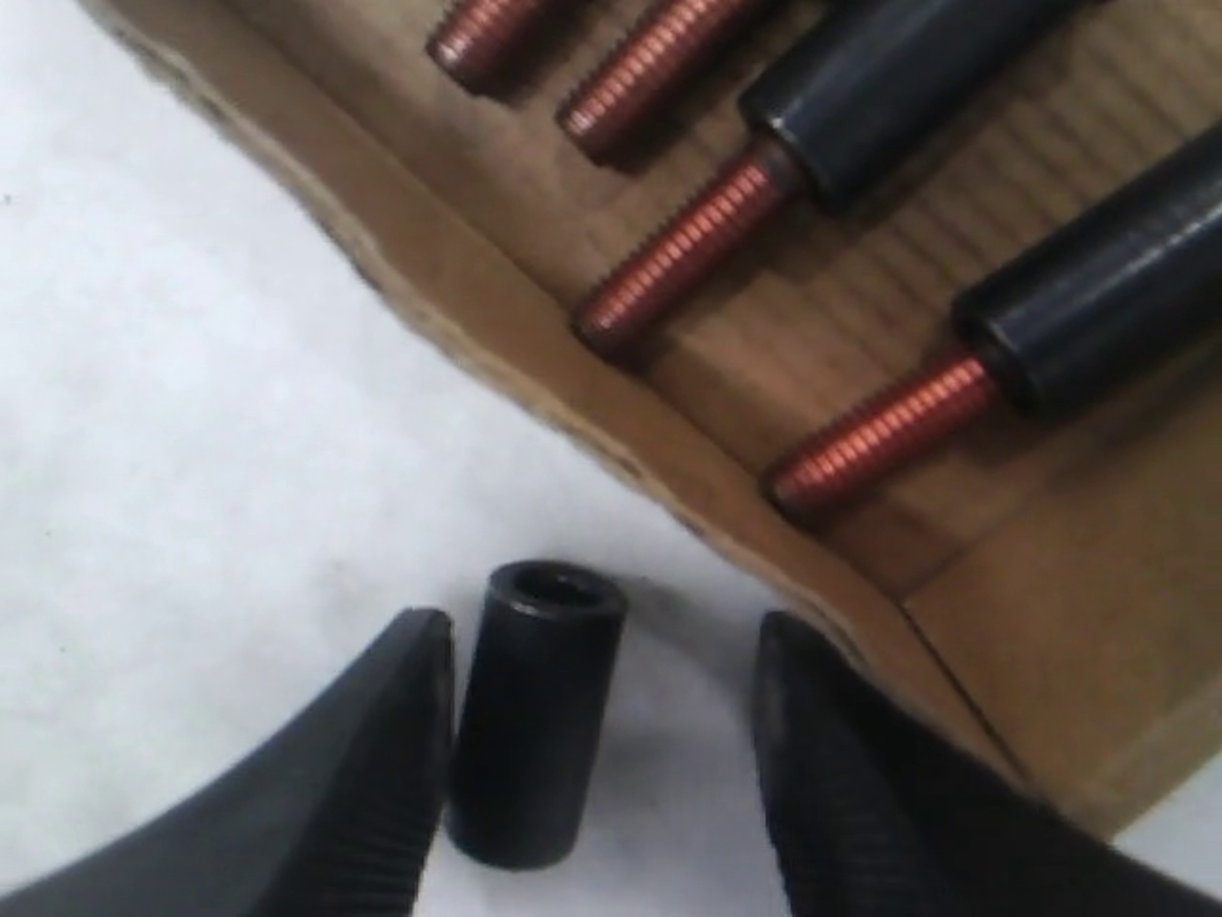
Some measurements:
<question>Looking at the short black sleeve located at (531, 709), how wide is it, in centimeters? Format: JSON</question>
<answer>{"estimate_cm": 1.7}</answer>
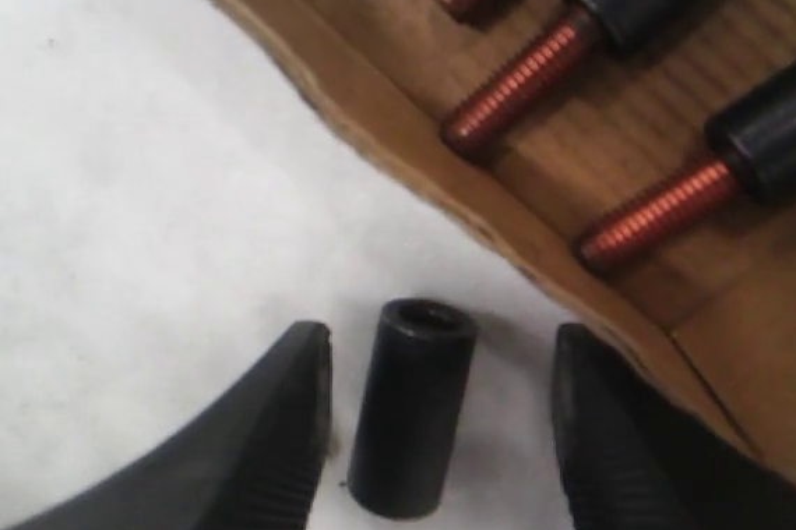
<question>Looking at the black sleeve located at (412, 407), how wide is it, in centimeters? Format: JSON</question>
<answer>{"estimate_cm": 1.8}</answer>
